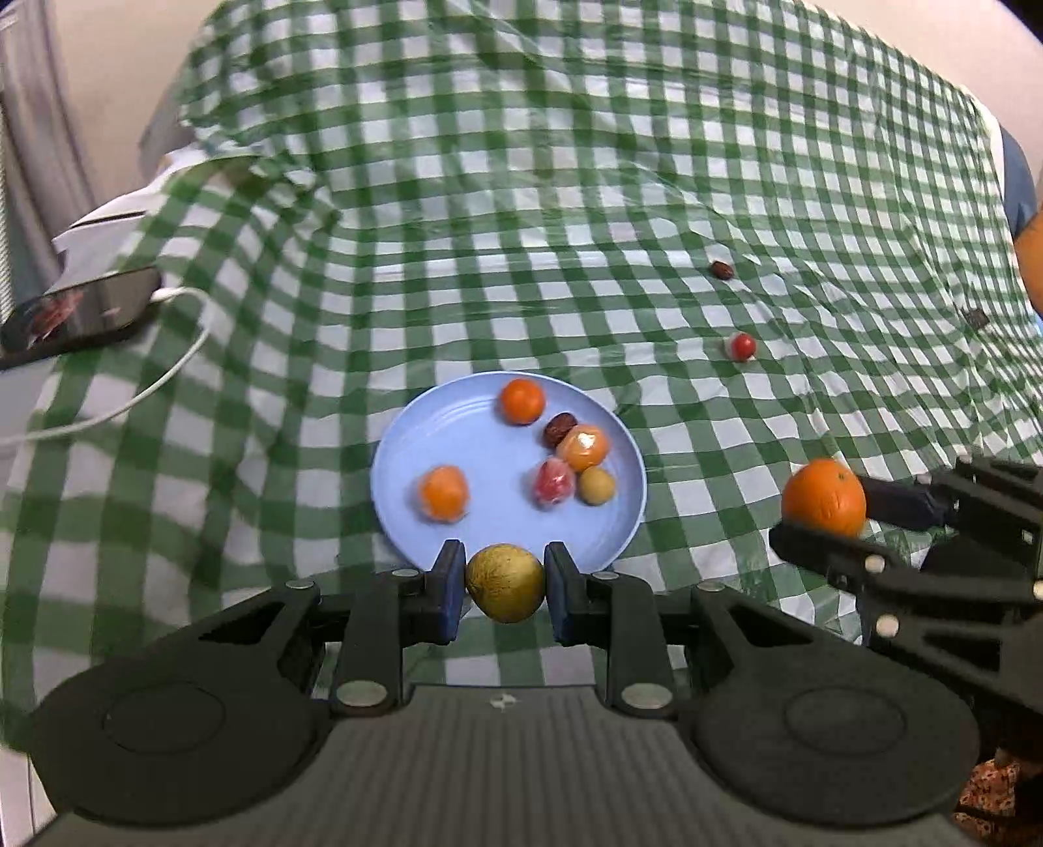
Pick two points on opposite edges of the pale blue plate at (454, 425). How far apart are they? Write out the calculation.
Actual size ≈ 20.1 cm
Edges: (371, 468), (644, 474)
Size in pixels = √((644 − 371)² + (474 − 468)²) = 273 px
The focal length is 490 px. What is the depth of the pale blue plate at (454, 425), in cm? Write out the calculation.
Depth = focal length × actual size / size in pixels = 490 × 20.1 / 273 = 36.1 cm
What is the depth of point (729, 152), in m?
0.585
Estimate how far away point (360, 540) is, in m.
0.320
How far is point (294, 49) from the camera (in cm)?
41.9
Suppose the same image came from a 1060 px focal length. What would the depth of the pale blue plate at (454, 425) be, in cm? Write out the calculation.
Depth = focal length × actual size / size in pixels = 1060 × 20.1 / 273 = 78.0 cm
